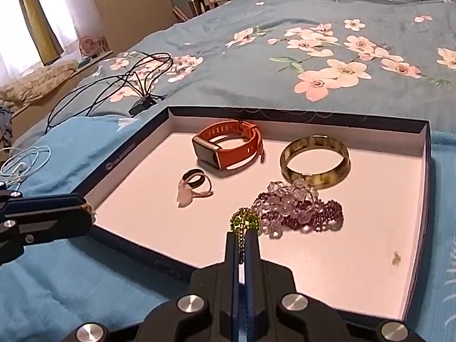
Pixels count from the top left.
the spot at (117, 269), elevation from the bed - 0.0 cm
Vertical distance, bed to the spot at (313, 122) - 1.9 cm
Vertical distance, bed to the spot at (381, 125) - 2.1 cm
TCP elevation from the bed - 7.8 cm
